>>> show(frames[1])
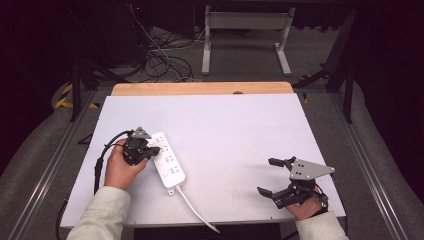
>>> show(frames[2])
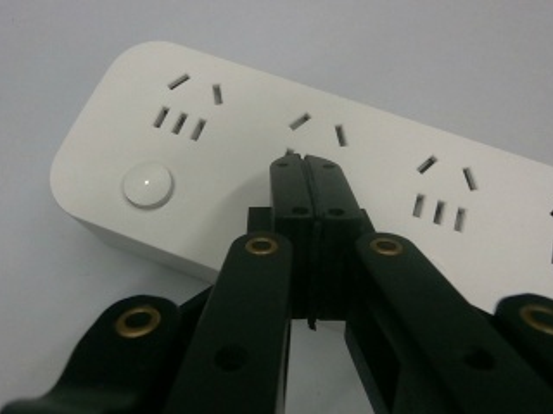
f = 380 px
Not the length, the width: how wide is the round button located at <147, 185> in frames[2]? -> Just about 1.4 centimetres.
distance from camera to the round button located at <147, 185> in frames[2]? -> I'd estimate 11.1 centimetres.
